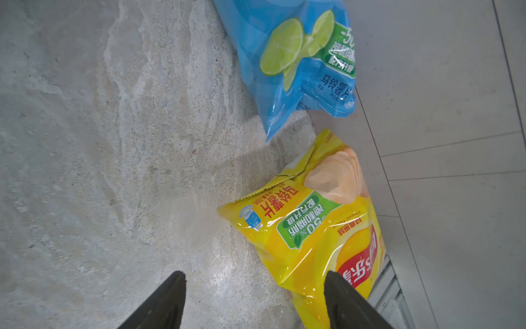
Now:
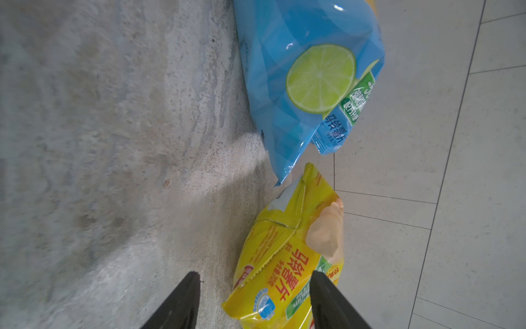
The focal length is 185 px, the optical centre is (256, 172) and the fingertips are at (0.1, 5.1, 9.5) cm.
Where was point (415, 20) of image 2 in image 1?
out of view
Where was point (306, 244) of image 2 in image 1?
[303, 185]
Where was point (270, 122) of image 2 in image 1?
[256, 95]
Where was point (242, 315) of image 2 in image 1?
[230, 216]
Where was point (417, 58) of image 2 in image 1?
out of view
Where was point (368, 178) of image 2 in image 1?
[412, 131]
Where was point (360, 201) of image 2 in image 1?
[414, 160]
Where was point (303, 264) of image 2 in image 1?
[291, 194]
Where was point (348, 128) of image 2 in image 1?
[347, 82]
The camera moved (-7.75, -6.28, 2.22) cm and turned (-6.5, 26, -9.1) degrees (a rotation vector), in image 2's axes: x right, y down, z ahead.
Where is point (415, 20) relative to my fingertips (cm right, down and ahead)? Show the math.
In image 1: out of view, so can't triangulate
Estimated depth ≈ 18.0 cm
Right of the camera ≈ 15.5 cm
Down from the camera ≈ -13.9 cm
Offset = (right, down, depth) − fingertips = (15.5, -13.9, 18.0) − (0.1, 5.1, 9.5) = (15.4, -19.0, 8.5) cm
Between the fingers? no
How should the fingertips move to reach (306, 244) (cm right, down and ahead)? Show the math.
In image 1: (303, 185)
Lens distortion: small
With the camera's turn undone = (303, 185) rotated by (6.5, -26, 9.1) degrees = (217, 164)
Shift in x = 217 − 306 = -89 px
Pixels from centre = 217 − 256 = -39 px
Depth = (focal length × move right − pixels from centre × move ahead) / shift = (185 × (-7.75) − (-39) × 2.22) / (-89) = (-1433.75 − (-86.58)) / (-89) = -1347.17 / (-89) = 15.1 cm
Right of the camera ≈ 4.1 cm
Down from the camera ≈ 5.5 cm
Offset = (right, down, depth) − fingertips = (4.1, 5.5, 15.1) − (0.1, 5.1, 9.5) = (4.0, 0.4, 5.6) cm
Between the fingers? no
